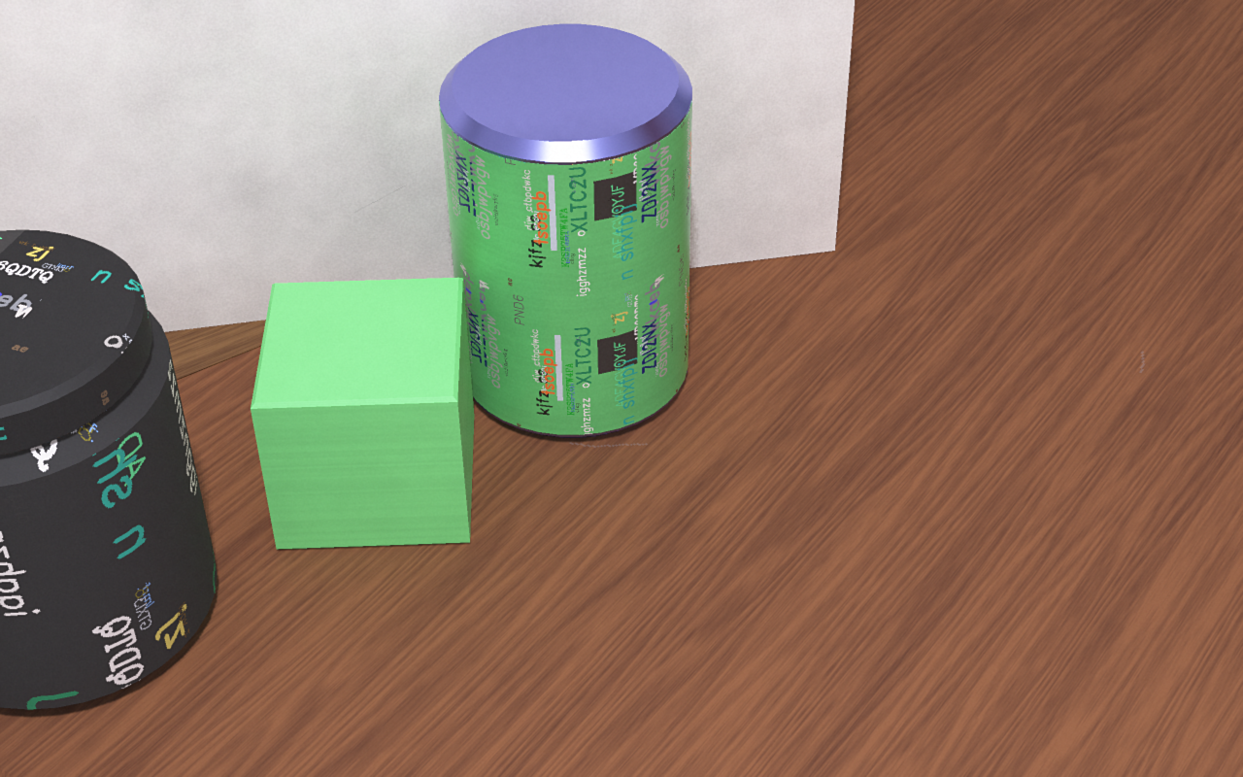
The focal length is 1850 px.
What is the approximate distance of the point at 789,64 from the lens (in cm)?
60.5

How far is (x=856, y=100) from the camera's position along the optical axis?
2.414ft

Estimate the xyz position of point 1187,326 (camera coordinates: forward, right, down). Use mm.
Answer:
(624, 191, -21)

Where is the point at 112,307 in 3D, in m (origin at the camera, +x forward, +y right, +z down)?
(0.464, -0.128, -0.020)

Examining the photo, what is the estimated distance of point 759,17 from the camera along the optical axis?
592mm

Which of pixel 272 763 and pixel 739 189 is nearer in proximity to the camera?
pixel 272 763

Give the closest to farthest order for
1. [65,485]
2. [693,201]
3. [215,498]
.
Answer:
[65,485], [215,498], [693,201]

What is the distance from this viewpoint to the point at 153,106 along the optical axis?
572mm

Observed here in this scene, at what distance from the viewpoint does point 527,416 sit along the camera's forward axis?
0.576 m

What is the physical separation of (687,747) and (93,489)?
167mm

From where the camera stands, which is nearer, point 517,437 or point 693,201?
point 517,437

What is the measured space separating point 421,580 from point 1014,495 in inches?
7.10

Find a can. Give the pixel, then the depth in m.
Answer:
(571,224), 0.526 m

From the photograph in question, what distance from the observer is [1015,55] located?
29.96 inches

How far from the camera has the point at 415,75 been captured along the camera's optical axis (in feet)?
1.909

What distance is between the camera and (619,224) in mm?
530

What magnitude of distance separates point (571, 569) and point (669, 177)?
0.385 ft

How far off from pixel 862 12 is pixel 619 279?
29.8 cm
